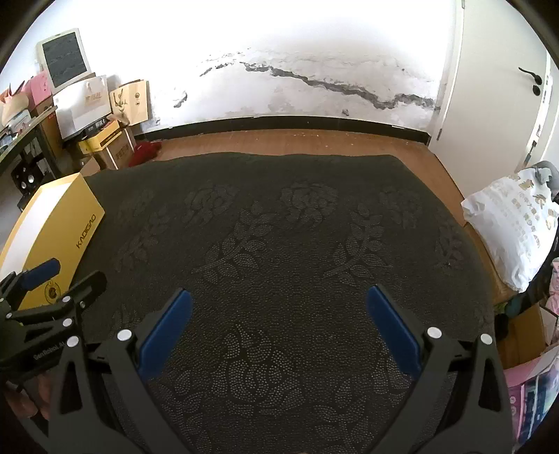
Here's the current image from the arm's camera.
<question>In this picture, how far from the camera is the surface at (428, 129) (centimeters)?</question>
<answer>133.7cm</answer>
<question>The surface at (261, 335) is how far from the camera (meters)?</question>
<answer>0.206m</answer>
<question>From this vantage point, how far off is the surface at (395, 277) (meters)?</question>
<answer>0.243m</answer>
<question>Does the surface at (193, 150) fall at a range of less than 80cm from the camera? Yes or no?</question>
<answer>No</answer>
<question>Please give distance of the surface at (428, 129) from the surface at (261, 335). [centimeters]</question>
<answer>193.9cm</answer>
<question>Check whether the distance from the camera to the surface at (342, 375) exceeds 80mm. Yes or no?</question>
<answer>Yes</answer>
